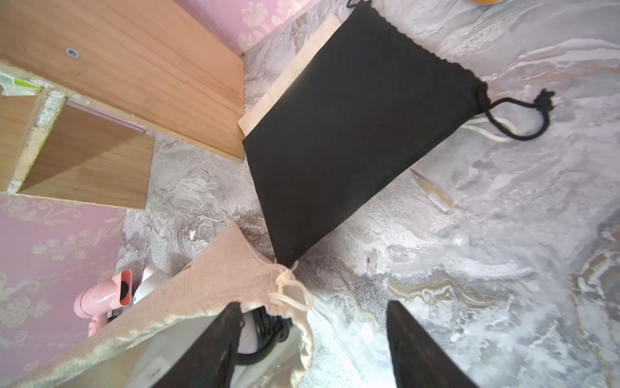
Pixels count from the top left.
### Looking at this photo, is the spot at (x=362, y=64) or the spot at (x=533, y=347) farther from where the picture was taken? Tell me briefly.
The spot at (x=362, y=64) is further away.

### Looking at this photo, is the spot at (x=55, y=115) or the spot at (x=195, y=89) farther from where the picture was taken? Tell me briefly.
The spot at (x=195, y=89) is further away.

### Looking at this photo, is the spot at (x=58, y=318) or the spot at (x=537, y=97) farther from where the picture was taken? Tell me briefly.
The spot at (x=58, y=318) is further away.

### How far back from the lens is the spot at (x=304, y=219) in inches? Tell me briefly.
Its depth is about 9.4 in.

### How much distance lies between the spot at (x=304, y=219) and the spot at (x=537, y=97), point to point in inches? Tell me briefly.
Straight line: 8.5 in.

